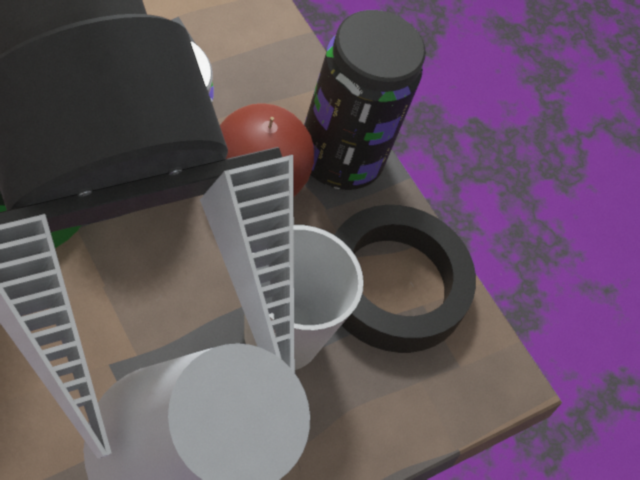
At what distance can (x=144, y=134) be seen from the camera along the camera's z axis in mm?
403

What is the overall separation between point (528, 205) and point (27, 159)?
4.964ft

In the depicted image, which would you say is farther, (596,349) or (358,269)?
(596,349)

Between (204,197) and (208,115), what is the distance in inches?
1.73

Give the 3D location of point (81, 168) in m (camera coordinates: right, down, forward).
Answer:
(-0.079, -0.024, 0.398)

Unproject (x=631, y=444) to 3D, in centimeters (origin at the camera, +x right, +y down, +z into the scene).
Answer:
(43.5, 28.5, 167.5)

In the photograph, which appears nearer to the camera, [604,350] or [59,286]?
[59,286]

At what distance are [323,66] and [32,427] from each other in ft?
1.029

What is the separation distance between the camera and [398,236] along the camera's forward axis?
35.30 inches

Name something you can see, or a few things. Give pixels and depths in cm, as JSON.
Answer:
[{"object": "jar", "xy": [363, 97], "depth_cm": 81.8}]

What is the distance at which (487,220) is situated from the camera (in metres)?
1.828

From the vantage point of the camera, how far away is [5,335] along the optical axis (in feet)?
2.633

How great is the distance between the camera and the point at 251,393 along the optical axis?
38.4cm

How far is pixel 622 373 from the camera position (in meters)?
1.733

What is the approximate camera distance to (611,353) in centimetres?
174.7

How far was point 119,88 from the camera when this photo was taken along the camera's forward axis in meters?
0.404

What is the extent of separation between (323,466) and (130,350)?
5.98 inches
